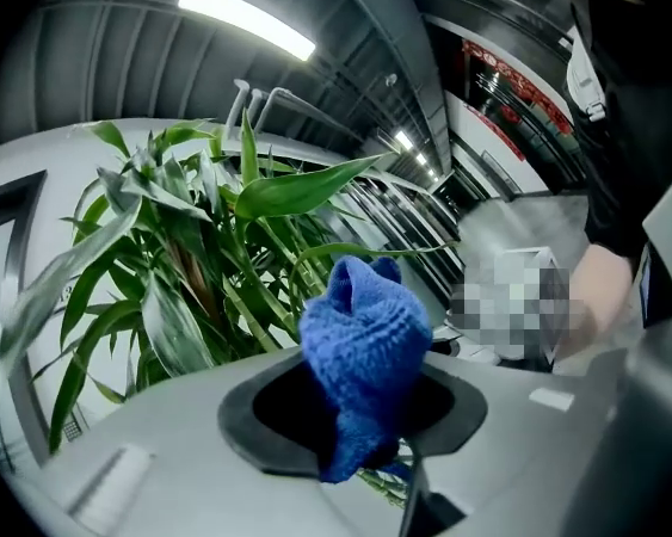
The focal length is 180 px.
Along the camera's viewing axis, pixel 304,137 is 2.22 m out.
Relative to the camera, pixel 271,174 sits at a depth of 0.41 m.
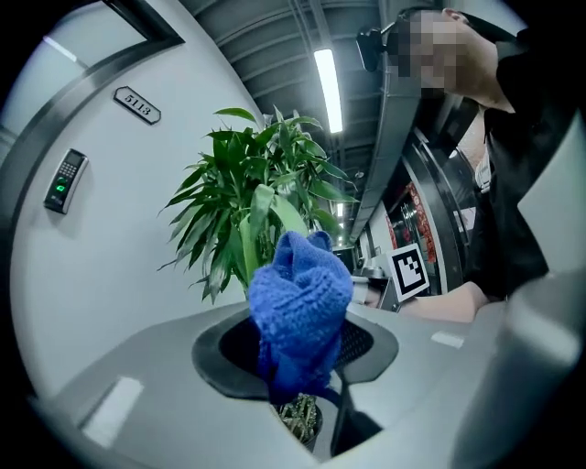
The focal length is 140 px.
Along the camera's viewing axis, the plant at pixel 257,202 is 0.23 m out.
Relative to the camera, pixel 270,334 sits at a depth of 0.07 m.
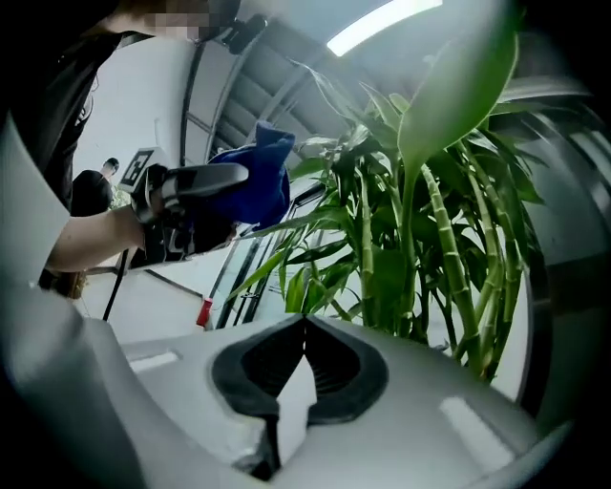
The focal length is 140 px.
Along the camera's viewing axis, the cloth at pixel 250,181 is 0.14 m out.
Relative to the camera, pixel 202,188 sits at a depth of 0.12 m.
